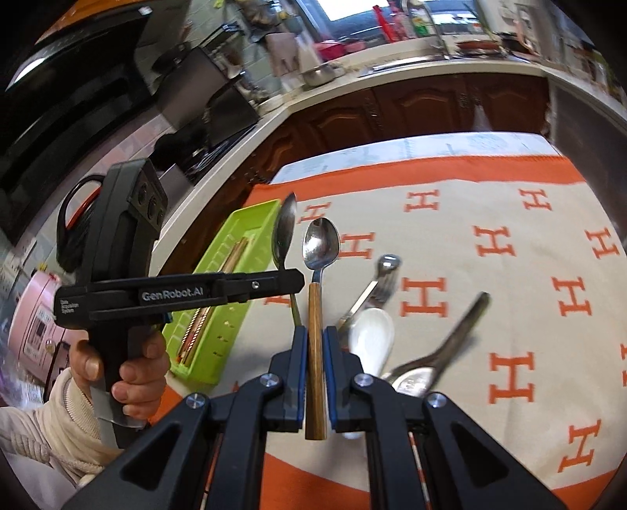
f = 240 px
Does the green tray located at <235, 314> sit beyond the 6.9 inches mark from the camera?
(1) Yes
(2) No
(1) Yes
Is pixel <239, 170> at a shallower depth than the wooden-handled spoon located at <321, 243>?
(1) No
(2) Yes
(1) No
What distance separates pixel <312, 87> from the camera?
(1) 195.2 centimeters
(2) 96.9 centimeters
(2) 96.9 centimeters
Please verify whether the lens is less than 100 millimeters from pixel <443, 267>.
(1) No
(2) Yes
(1) No
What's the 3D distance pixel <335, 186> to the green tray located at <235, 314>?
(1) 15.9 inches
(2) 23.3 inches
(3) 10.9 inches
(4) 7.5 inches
(3) 10.9 inches
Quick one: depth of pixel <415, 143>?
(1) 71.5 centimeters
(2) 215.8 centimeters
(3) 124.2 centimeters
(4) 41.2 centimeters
(4) 41.2 centimeters
